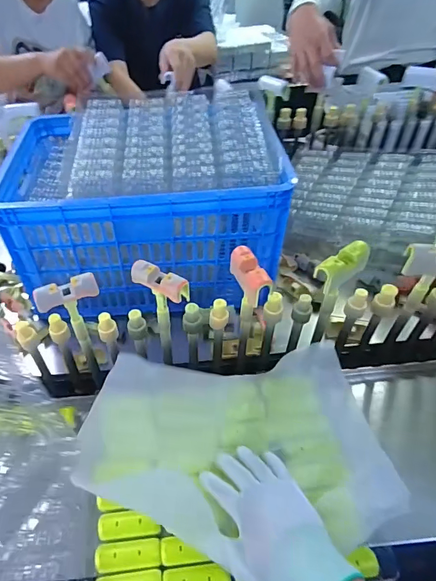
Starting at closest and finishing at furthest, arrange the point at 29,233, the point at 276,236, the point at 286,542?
the point at 286,542 → the point at 29,233 → the point at 276,236

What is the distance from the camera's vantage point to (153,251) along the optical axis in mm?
677

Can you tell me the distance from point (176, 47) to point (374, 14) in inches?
28.70

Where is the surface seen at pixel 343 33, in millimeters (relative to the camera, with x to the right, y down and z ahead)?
(395, -834, 1347)

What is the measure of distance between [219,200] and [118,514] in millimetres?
452

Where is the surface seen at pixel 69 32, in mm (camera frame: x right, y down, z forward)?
(-470, -812, 1186)

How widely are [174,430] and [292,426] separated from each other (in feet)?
0.56

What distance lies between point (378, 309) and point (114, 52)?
123.4 centimetres

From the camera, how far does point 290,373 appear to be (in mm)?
590

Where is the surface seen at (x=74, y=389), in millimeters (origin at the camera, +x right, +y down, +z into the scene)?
(-235, 161, 610)

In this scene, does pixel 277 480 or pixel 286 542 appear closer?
pixel 286 542

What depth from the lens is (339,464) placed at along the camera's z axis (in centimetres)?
54.6

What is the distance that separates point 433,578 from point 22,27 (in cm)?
198.2

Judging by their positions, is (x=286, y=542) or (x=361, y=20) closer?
(x=286, y=542)

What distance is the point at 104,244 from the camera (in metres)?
0.65

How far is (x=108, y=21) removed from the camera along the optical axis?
4.137ft

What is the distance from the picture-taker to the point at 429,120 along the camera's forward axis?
1093 mm

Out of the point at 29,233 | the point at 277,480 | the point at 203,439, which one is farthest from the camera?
the point at 29,233

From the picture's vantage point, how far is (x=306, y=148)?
1044 millimetres

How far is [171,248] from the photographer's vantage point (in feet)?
2.23

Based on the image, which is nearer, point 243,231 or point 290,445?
point 290,445

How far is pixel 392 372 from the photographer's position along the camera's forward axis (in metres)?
0.72

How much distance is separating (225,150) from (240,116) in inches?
4.05
